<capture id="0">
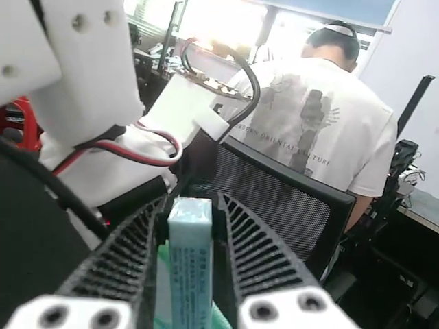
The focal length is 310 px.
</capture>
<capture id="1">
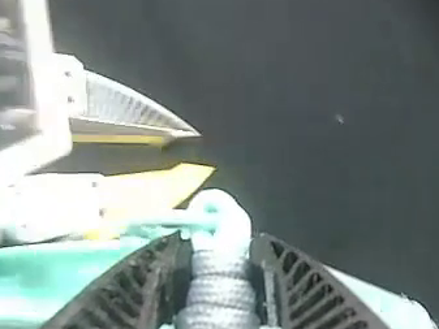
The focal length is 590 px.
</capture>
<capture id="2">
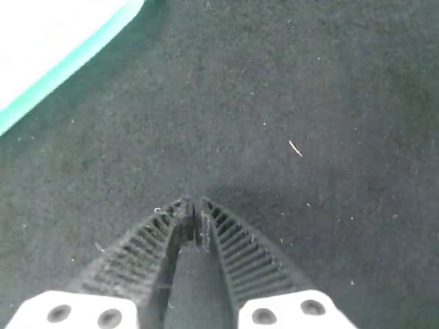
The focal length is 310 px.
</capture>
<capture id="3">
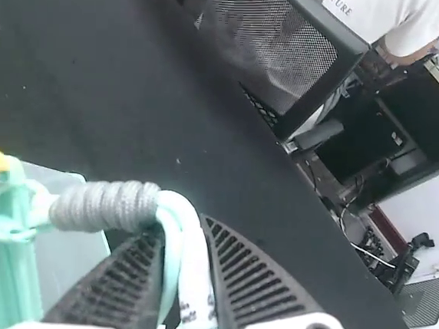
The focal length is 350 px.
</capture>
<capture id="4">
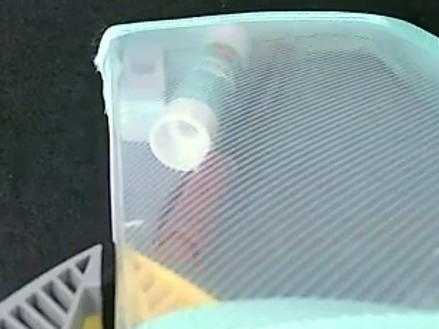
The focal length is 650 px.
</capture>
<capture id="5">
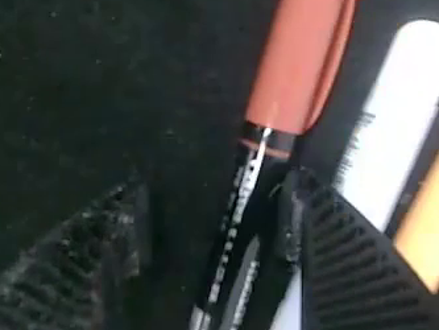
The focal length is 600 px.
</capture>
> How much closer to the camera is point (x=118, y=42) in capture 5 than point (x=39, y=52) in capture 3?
0.30 meters
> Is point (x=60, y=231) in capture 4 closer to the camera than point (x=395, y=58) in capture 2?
no
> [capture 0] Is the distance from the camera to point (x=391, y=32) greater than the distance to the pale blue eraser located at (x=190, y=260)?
yes
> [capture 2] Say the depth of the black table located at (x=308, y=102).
0.14 meters
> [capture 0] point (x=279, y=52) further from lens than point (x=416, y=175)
yes
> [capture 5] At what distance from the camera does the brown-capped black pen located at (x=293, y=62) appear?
0.11 meters
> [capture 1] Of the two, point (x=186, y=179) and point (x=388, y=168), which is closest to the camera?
point (x=186, y=179)
